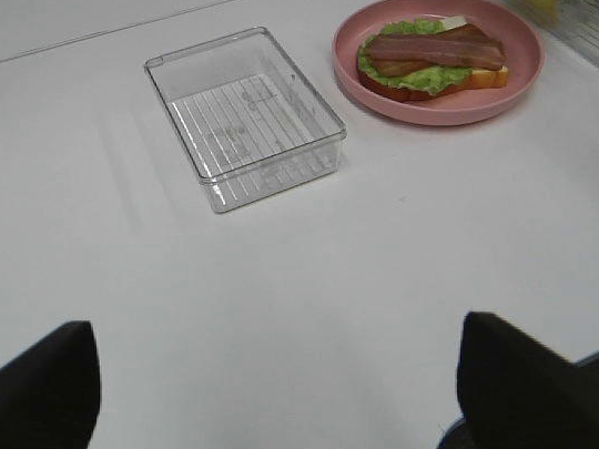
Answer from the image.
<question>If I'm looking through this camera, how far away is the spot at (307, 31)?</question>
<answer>65.2 centimeters.</answer>
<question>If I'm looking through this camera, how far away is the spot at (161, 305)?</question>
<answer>41.7 centimeters.</answer>
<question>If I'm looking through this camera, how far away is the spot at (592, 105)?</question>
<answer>54.7 centimeters.</answer>
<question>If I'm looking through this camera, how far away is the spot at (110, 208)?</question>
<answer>48.2 centimeters.</answer>
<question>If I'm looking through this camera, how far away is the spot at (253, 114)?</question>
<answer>55.8 centimeters.</answer>
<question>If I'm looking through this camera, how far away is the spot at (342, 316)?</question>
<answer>40.7 centimeters.</answer>
